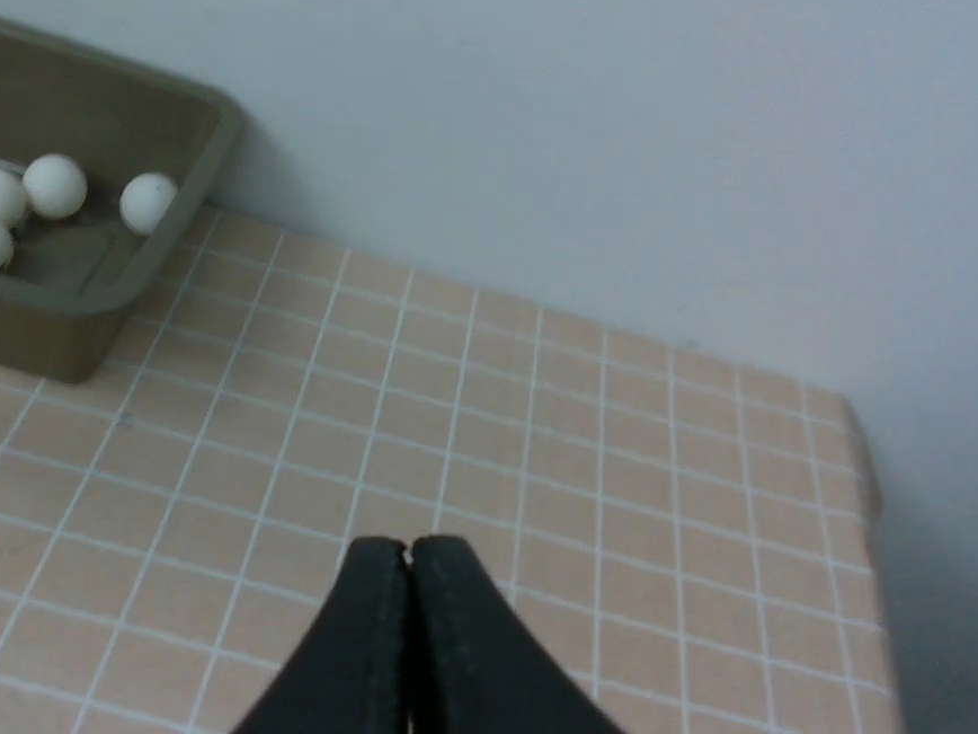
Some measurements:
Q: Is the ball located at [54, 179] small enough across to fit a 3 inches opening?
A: yes
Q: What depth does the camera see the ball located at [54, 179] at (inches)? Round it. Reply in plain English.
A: I'd estimate 26 inches.
